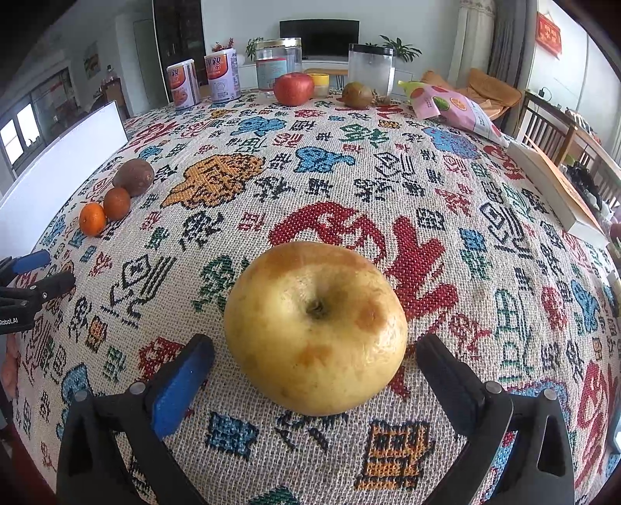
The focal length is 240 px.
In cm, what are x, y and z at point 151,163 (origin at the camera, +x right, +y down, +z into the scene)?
(-21.2, -13.5, 23.8)

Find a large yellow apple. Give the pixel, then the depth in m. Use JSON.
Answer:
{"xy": [315, 326], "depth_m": 0.075}

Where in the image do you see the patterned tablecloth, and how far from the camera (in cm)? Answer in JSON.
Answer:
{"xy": [349, 175], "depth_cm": 19.4}

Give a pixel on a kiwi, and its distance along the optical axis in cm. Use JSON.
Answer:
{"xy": [357, 94], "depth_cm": 29.8}

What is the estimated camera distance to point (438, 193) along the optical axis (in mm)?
180

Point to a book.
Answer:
(559,190)

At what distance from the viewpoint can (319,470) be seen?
7.5 cm

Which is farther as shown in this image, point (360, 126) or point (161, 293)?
point (360, 126)

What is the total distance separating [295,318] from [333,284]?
0.018m

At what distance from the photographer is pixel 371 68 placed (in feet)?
0.948

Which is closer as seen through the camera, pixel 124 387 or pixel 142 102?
pixel 124 387

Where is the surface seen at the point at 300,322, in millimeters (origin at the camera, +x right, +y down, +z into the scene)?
(-4, 18, 75)

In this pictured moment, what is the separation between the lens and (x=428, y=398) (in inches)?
3.61

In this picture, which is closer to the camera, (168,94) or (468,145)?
(468,145)

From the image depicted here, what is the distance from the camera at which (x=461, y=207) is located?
16.9cm

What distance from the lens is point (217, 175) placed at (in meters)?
0.200

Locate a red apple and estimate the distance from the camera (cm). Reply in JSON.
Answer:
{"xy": [294, 88], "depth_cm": 29.6}

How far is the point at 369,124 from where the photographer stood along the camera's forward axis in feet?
0.908

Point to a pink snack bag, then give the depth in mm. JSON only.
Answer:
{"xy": [450, 107], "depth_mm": 274}

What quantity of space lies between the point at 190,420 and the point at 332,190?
17.9 centimetres

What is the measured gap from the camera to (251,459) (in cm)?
7.7

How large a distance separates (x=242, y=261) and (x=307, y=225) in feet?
0.163

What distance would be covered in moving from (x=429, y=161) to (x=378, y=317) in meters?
0.219
